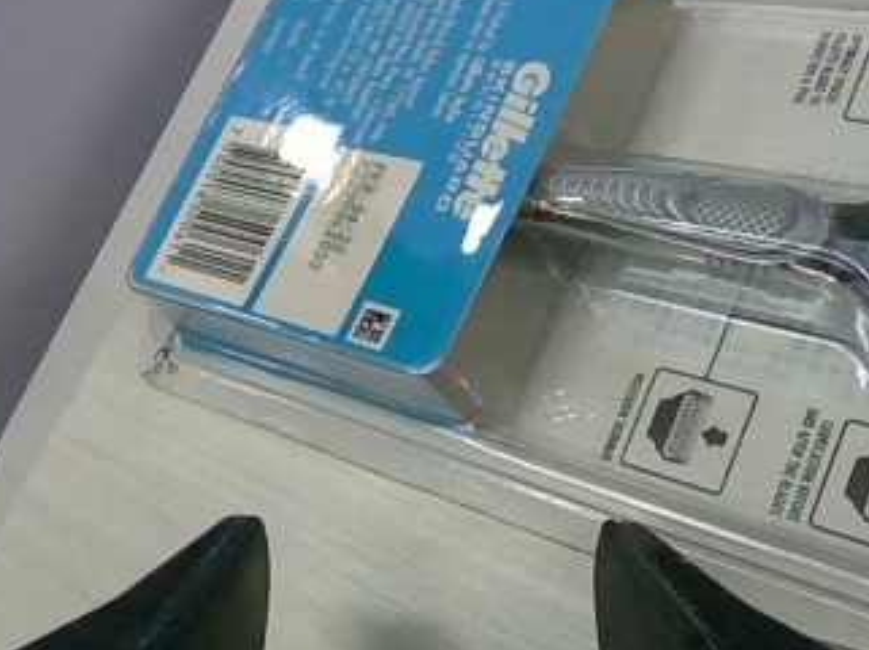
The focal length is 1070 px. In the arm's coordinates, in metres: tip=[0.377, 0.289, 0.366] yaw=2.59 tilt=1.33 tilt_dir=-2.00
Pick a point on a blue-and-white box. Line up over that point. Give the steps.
Blue-and-white box: pixel (423, 58)
Spot straight below the gripper: (470, 559)
Offset right in the image ≈ 0.003 m
Offset up in the image ≈ 0.081 m
Image right, in the arm's axes = (cos(yaw), sin(yaw)) = (cos(2.59), sin(2.59)) = (-0.852, 0.524)
Image up, in the arm's axes = (-sin(yaw), cos(yaw)) = (-0.524, -0.852)
Move = offset right × image right + offset up × image up = 0.003 × (-0.852, 0.524) + 0.081 × (-0.524, -0.852) = (-0.045, -0.067) m
Goal = tip + move = (0.377, 0.289) + (-0.045, -0.067) = (0.332, 0.222) m
Length of the move = √((-0.045)² + (-0.067)²) = 0.081 m
Lined up to begin with (within 0.02 m)? 0.081 ≥ 0.02, so no
